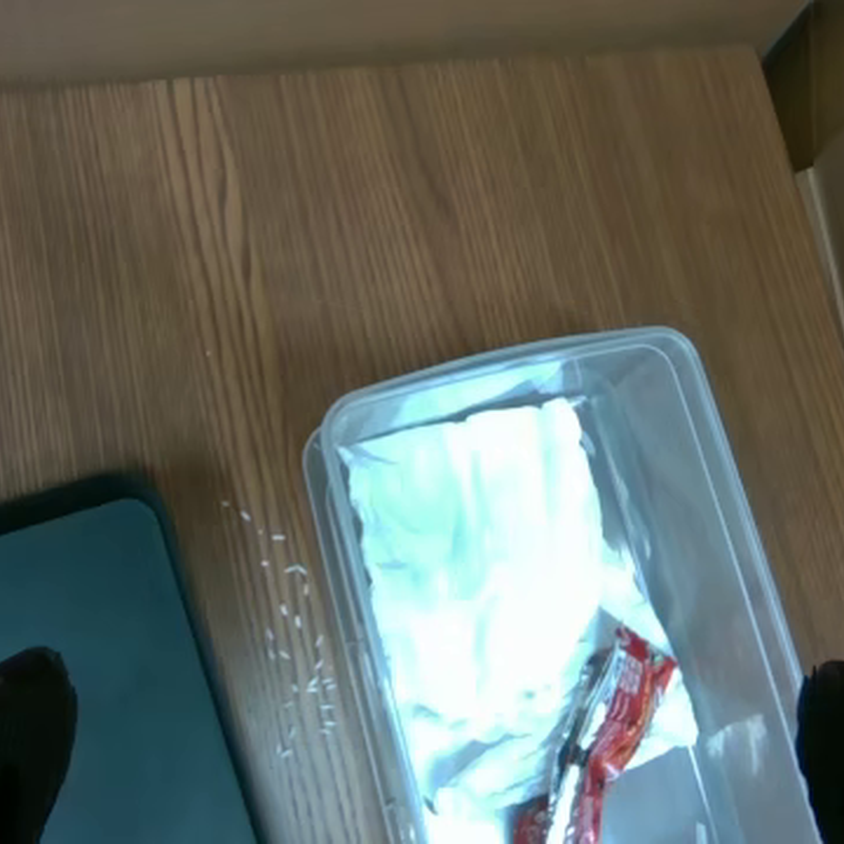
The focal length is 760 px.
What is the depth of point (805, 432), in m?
0.50
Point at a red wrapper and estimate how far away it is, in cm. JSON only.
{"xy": [617, 727], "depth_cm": 37.6}
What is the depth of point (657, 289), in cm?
49.1
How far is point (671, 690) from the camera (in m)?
0.40
